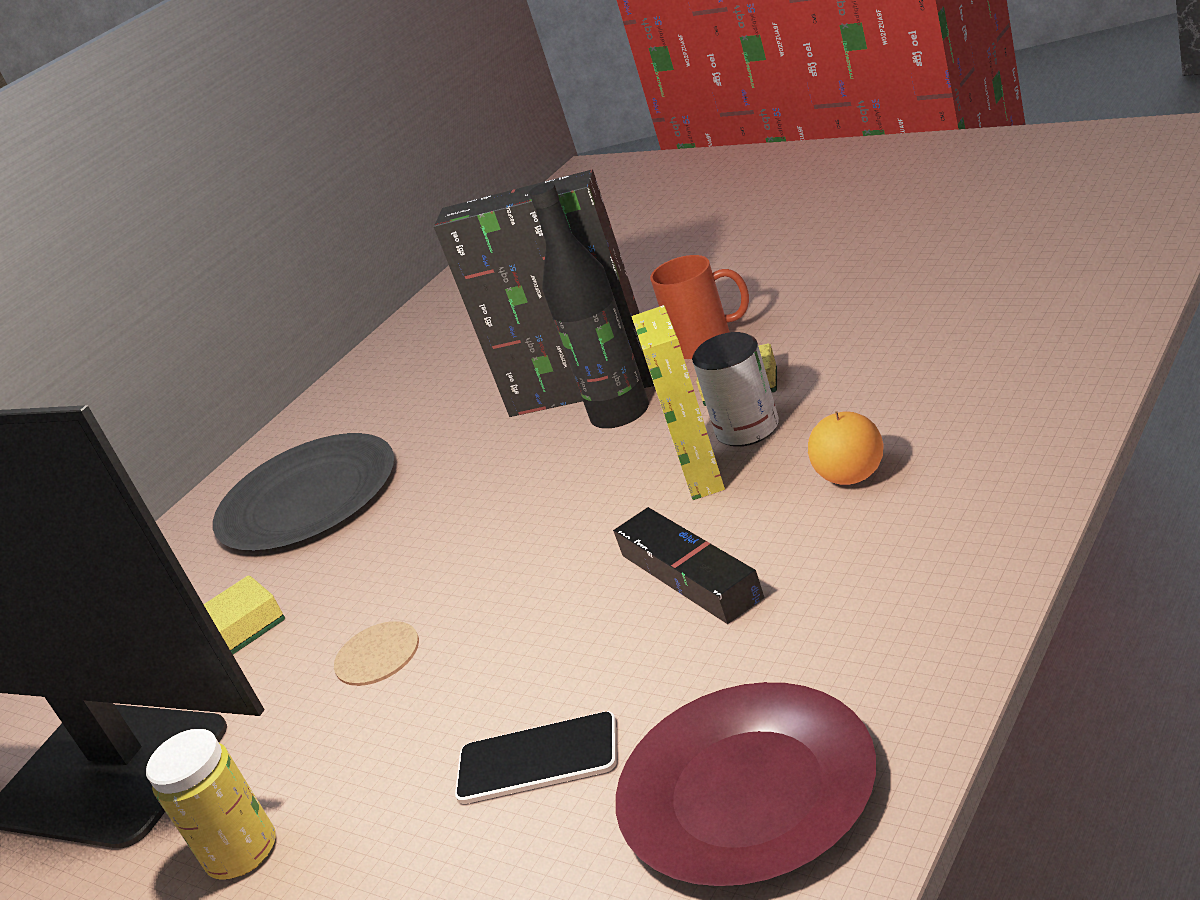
Give me the depth of the monitor @ column 97, row 633. Report lengths in feet. Just the number.
4.1
What's the distance to the point at column 420, row 843 from the camera position (feet)? Just the number.
3.9
Taking depth into account, what's the distance between the bottle @ column 587, row 320 and the box @ column 678, row 401 (feet)? Just the number.
0.7
Along the viewing direction, how far away is the plate @ column 303, row 491 (feet)? Just the number.
5.8
What distance separates the point at column 703, row 853 from the camera (feet)? Just the number.
3.6
The point at column 77, row 496 further away than the box @ column 678, row 401? Answer yes or no.
no
